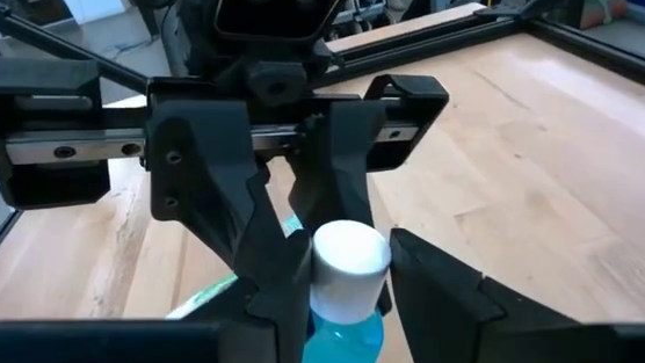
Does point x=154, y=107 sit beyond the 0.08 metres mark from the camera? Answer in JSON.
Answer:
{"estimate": true}
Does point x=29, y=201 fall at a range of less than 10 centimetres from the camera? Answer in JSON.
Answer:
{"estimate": false}
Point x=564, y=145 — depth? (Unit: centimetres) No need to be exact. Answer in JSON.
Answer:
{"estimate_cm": 35}
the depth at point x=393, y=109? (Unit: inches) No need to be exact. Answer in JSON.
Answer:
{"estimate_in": 7}
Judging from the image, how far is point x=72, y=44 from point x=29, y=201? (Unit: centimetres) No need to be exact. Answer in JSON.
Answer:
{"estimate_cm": 43}
